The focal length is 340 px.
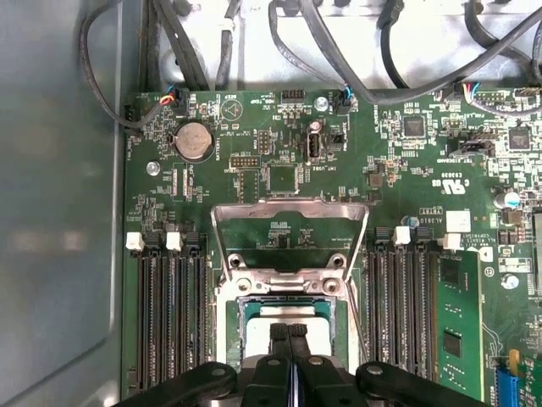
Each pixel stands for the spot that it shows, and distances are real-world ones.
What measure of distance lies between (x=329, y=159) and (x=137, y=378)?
158mm

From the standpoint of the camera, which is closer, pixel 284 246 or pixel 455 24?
pixel 284 246

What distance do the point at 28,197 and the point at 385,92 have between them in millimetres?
175

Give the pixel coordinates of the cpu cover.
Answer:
(288, 206)

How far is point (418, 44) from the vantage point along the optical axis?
0.203 metres

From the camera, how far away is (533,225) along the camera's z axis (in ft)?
0.596

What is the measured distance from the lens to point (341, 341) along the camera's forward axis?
179 millimetres

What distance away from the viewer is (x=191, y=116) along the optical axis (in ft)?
0.624

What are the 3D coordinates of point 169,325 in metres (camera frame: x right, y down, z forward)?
(-0.054, 0.064, 0.182)

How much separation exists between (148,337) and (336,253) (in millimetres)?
111

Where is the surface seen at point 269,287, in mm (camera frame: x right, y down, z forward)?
(0, 42, 177)

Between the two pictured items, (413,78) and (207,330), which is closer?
(207,330)

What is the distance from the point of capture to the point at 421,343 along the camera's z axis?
176 millimetres

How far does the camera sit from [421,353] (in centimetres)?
17.6

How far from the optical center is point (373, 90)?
0.620ft

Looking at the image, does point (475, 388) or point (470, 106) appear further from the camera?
point (470, 106)

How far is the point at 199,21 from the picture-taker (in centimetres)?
21.1

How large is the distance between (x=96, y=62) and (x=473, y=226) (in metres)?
0.214
